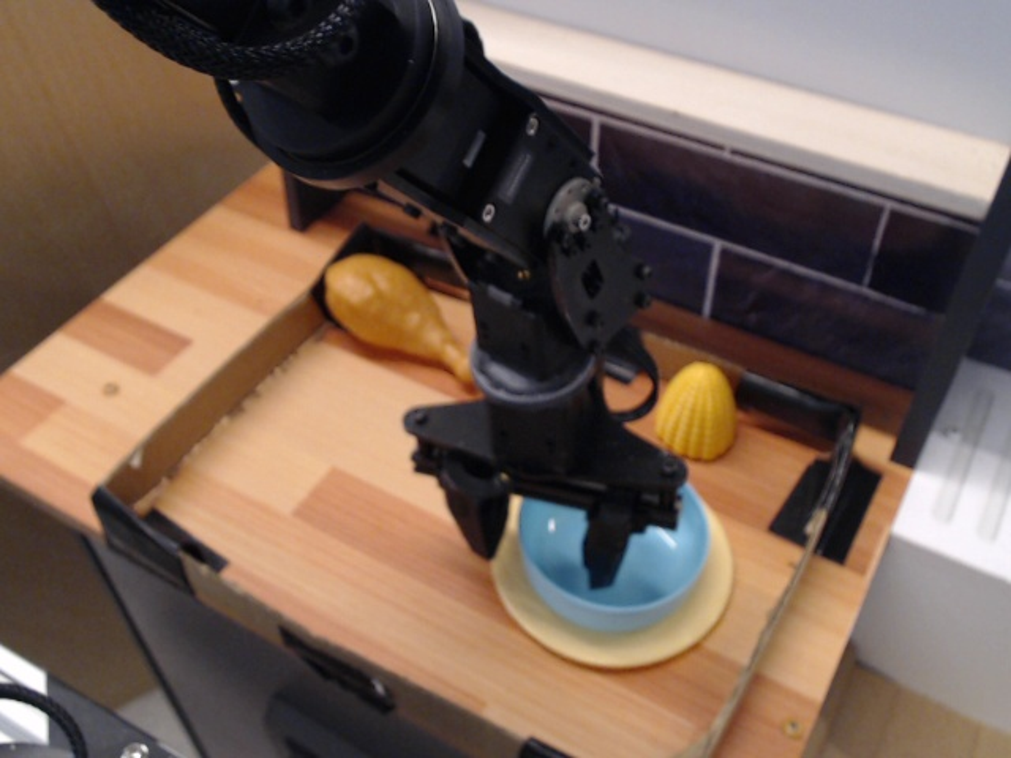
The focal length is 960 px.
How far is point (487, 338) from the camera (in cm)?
29.5
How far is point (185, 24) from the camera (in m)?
0.147
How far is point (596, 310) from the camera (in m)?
0.277
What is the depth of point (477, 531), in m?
0.366
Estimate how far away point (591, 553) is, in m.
0.351
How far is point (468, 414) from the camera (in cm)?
34.9
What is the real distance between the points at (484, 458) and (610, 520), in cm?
4.9
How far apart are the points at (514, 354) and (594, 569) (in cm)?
10.9
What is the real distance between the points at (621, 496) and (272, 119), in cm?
19.3
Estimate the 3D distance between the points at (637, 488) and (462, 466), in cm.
6.4
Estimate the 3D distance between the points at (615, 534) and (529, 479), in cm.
3.7
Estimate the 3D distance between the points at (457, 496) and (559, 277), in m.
0.126
